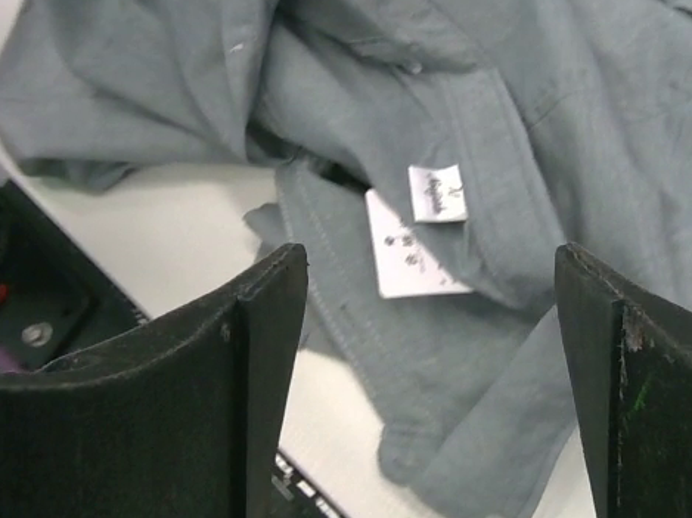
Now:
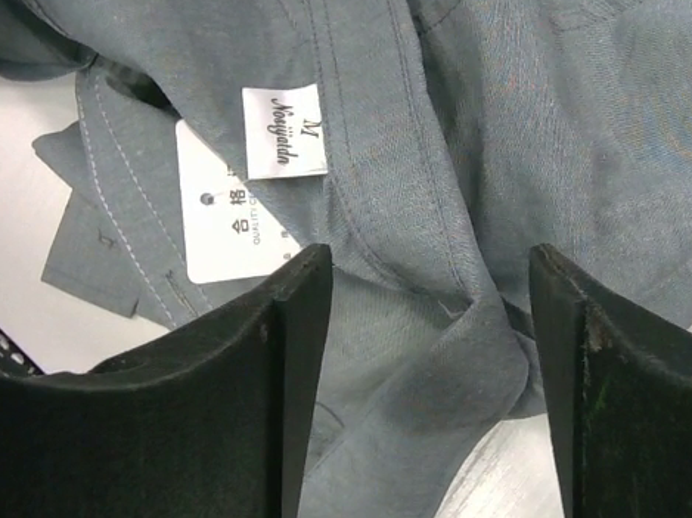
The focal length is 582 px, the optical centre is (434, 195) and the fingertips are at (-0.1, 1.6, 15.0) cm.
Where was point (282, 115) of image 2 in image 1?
[434, 185]
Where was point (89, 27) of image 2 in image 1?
[312, 129]
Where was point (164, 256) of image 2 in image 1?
[341, 292]
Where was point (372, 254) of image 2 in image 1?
[497, 275]
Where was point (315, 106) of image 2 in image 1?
[456, 179]
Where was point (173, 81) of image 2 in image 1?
[367, 162]
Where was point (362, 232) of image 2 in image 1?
[491, 258]
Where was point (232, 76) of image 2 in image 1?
[401, 157]
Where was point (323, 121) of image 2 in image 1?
[463, 186]
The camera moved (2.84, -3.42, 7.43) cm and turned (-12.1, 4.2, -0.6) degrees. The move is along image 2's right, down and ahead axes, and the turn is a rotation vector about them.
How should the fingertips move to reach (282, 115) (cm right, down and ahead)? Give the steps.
Match in image 1: (434, 185)
Lens distortion: small
Corrected for the turn = (434, 185) rotated by (12.1, -4.2, 0.6) degrees = (391, 59)
Shift in x = 391 − 282 = 109 px
Pixels from centre = 391 − 434 = -43 px
Depth = (focal length × move right − pixels from centre × move ahead) / shift = (582 × 2.84 − (-43) × 7.43) / 109 = (1652.88 − (-319.49)) / 109 = 1972.37 / 109 = 18.1 cm
Right of the camera = (x − centre x) × depth / focal length = (282 − 434) × 18.1 / 582 = -4.7 cm
Down from the camera = (y − centre y) × depth / focal length = (115 − 195) × 18.1 / 582 = -2.5 cm
Offset = (right, down, depth) − fingertips = (-4.7, -2.5, 18.1) − (-0.1, 1.6, 15.0) = (-4.6, -4.1, 3.1) cm
If I closed now, would that point be between the fingertips? no
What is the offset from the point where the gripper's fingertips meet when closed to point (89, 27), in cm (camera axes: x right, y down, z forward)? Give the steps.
Match in image 1: (312, 129)
Lens distortion: small
Corrected for the turn = (312, 129) rotated by (12.1, -4.2, 0.6) degrees = (261, -5)
Shift in x = 261 − 89 = 172 px
Pixels from centre = 261 − 434 = -173 px
Depth = (focal length × move right − pixels from centre × move ahead) / shift = (582 × 2.84 − (-173) × 7.43) / 172 = (1652.88 − (-1285.39)) / 172 = 2938.27 / 172 = 17.1 cm
Right of the camera ≈ -10.3 cm
Down from the camera ≈ -5.0 cm
Offset = (right, down, depth) − fingertips = (-10.3, -5.0, 17.1) − (-0.1, 1.6, 15.0) = (-10.2, -6.6, 2.1) cm
If I closed now, would that point be between the fingertips? no
